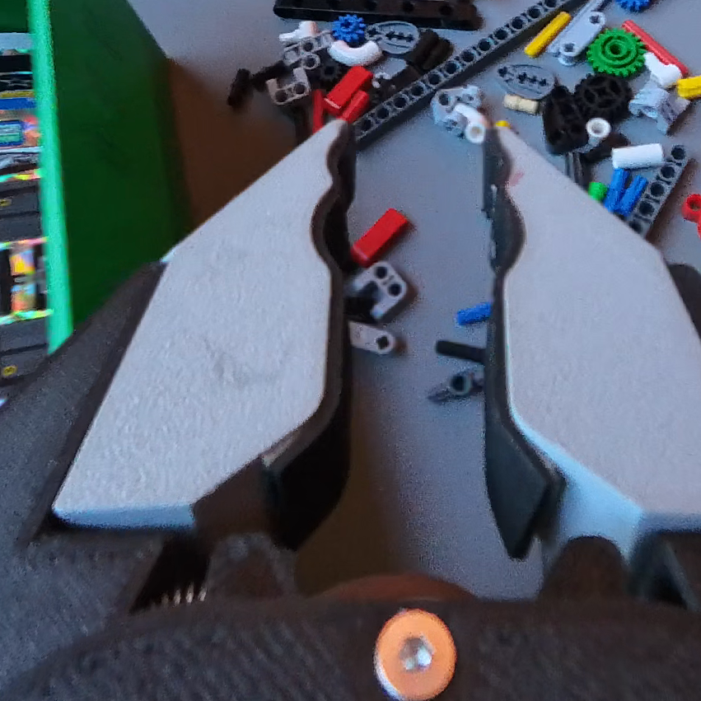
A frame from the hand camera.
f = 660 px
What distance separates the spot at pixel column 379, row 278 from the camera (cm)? ~23.1 centimeters
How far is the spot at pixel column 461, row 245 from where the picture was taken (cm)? ~23.4 centimeters
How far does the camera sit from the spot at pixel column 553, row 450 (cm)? ~7.1 centimeters
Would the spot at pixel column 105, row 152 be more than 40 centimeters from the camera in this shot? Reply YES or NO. NO
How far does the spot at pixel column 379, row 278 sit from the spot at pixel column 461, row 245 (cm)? ~3.2 centimeters
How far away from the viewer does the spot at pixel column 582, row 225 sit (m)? ~0.096 meters
